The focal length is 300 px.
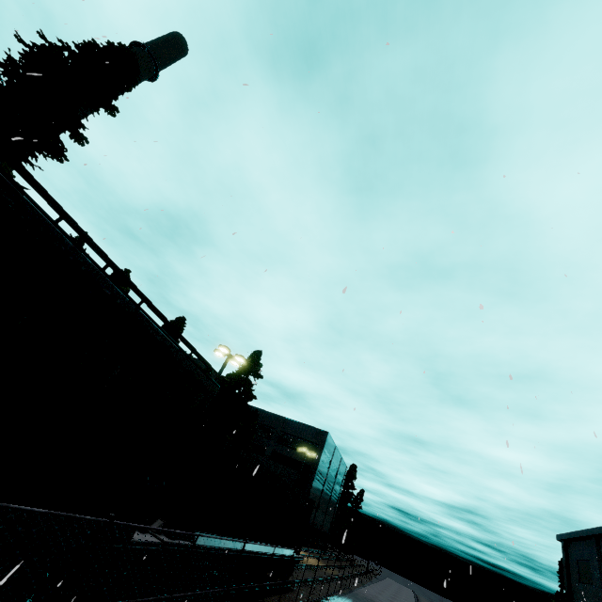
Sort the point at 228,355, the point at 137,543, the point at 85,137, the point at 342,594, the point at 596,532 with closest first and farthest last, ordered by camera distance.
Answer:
the point at 137,543
the point at 85,137
the point at 228,355
the point at 342,594
the point at 596,532

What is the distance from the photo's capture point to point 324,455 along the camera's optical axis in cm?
5006

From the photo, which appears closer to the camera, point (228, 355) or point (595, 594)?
point (228, 355)

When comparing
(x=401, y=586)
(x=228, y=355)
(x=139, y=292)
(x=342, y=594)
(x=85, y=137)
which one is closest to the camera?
(x=139, y=292)

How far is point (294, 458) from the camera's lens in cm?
4778

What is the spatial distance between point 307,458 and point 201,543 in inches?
1694

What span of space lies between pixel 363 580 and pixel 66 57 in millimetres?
53820

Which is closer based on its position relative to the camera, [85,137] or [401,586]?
[85,137]

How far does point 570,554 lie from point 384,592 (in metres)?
32.1

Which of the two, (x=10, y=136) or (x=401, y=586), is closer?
(x=10, y=136)

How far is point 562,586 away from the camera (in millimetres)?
50500

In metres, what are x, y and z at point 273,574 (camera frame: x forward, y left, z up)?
(14.03, 1.29, -12.74)

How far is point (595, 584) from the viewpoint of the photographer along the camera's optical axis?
125 feet

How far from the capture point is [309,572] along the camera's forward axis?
24.0 m

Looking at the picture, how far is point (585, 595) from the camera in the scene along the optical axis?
1566 inches

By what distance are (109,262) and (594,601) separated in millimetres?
64424

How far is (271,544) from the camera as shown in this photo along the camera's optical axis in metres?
13.2

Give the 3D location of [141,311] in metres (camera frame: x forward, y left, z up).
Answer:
(5.38, 2.85, -0.19)

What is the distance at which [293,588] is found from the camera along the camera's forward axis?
16.2m

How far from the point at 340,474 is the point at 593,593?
37889mm

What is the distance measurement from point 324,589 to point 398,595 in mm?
27966

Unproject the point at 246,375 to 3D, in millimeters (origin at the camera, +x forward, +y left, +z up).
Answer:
(30562, 5492, -7593)

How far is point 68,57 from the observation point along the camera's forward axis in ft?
43.4
